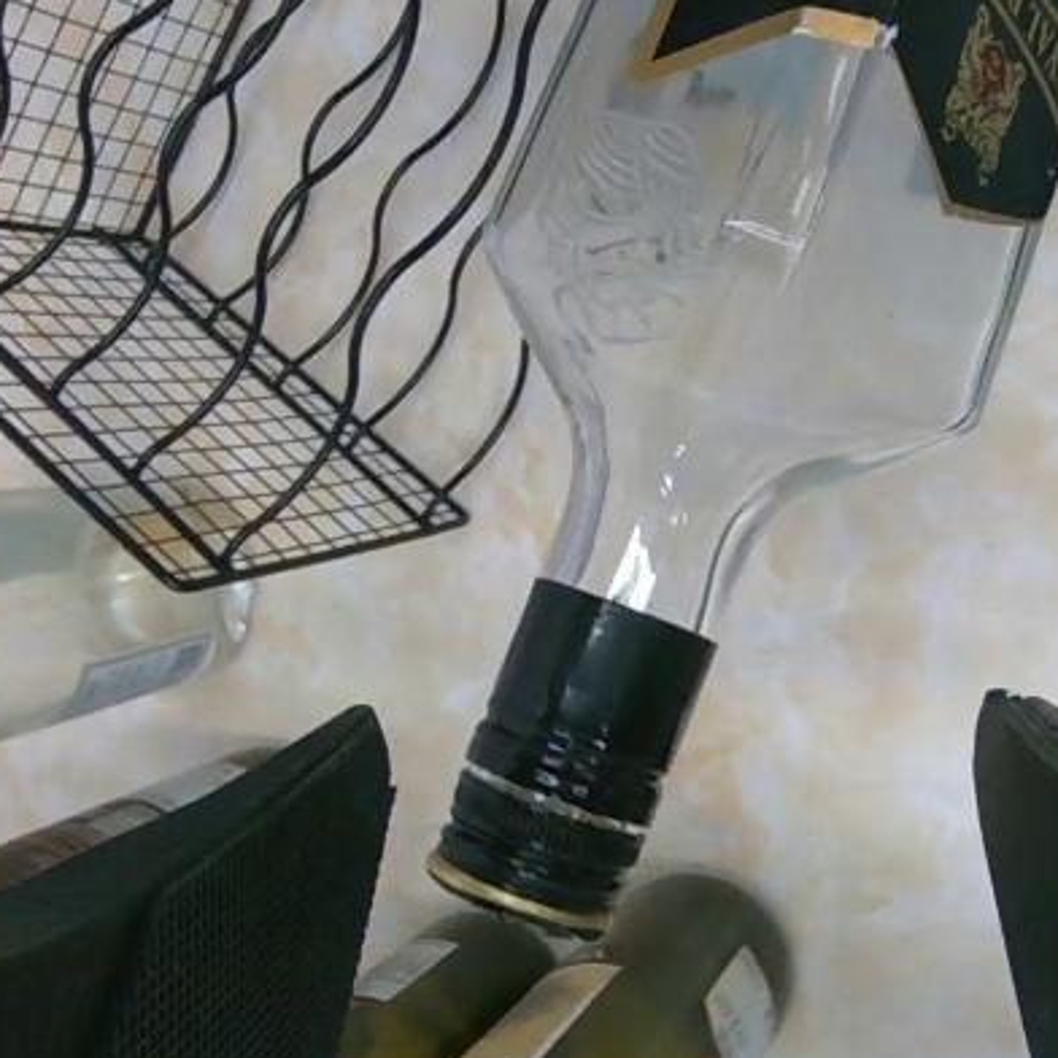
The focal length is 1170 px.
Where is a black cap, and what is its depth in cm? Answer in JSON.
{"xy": [603, 673], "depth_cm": 16.2}
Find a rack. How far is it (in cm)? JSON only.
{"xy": [165, 184], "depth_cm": 48.1}
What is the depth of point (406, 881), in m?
0.491
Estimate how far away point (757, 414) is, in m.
0.160
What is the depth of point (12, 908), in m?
0.084
